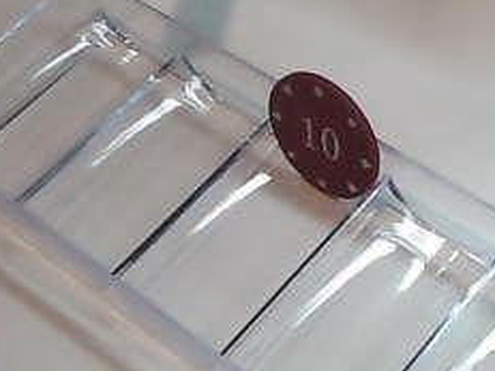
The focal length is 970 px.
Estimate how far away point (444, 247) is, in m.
0.269
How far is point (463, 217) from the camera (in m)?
0.274
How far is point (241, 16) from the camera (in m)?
0.323
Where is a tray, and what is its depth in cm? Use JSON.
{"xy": [408, 354], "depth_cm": 25.4}
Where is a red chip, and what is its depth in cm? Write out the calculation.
Location: (322, 131)
Endpoints: (280, 79), (367, 188)
Span in pixels = √((367 − 280)² + (188 − 79)²) = 139 px
Physical span ≈ 3.7 cm
Depth = focal length × physical span / span in pixels = 970 × 3.7 / 139 = 25.8 cm
